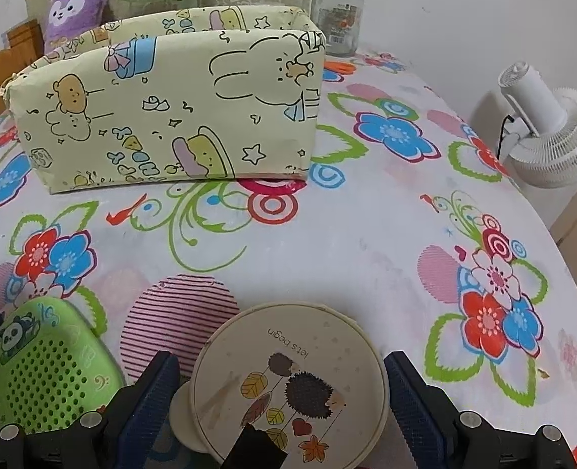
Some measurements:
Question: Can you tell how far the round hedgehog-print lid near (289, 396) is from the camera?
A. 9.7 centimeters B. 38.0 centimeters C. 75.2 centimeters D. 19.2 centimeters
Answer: A. 9.7 centimeters

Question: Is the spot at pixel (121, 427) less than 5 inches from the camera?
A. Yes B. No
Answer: A. Yes

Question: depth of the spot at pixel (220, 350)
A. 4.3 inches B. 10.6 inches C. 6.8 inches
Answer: A. 4.3 inches

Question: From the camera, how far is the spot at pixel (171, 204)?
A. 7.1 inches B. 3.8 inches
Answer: A. 7.1 inches

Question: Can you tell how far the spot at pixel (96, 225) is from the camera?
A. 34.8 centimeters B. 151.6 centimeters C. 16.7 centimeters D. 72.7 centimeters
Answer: C. 16.7 centimeters

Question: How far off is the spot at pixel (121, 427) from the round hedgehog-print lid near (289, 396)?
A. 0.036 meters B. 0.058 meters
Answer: B. 0.058 meters

